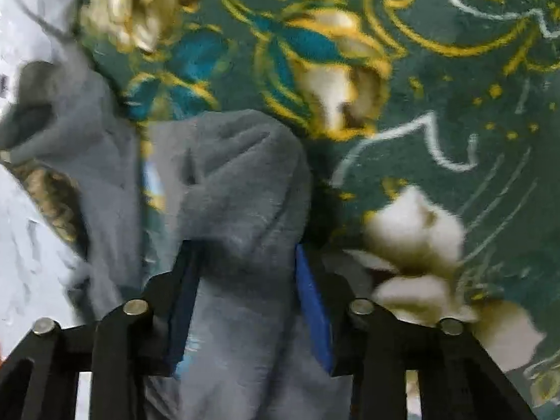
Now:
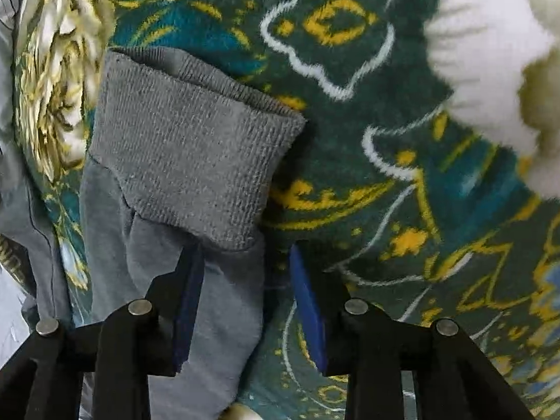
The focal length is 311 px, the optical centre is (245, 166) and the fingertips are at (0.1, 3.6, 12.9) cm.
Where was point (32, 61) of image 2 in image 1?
out of view
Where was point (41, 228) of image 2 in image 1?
[118, 130]
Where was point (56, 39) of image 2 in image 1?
out of view
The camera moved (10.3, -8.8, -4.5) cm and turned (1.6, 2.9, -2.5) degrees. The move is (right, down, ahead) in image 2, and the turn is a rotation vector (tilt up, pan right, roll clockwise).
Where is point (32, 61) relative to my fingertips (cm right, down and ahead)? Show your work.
Match in image 1: out of view, so can't triangulate
Estimated depth ≈ 23.3 cm
Right of the camera ≈ -20.4 cm
Down from the camera ≈ -10.1 cm
From the fingertips = (right, down, depth) - fingertips = (-20.4, -10.1, 23.3) - (0.1, 3.6, 12.9) = (-20.5, -13.7, 10.4) cm
Is that point where the fingertips would close? no
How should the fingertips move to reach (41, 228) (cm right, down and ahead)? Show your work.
Match in image 1: (118, 130)
Lens distortion: too large to triangulate
Estimated depth ≈ 27.3 cm
Right of the camera ≈ -21.7 cm
Down from the camera ≈ 6.6 cm
From the fingertips = (right, down, depth) - fingertips = (-21.7, 6.6, 27.3) - (0.1, 3.6, 12.9) = (-21.8, 3.0, 14.4) cm
Is that point where the fingertips would close? no
